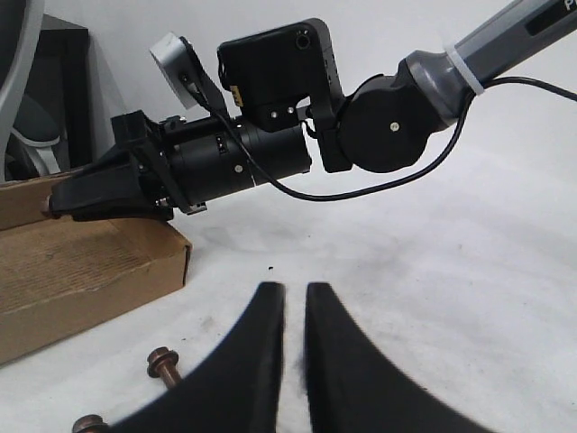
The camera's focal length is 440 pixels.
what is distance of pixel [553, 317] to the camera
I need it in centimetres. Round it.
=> I'd estimate 38cm.
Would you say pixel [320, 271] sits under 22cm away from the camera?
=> no
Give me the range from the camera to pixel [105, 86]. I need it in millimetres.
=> About 1338mm from the camera.
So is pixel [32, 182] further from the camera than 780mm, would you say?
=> no
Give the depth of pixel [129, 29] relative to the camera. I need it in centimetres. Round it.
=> About 117cm.
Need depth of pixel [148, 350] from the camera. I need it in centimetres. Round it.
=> It's roughly 30cm from the lens.
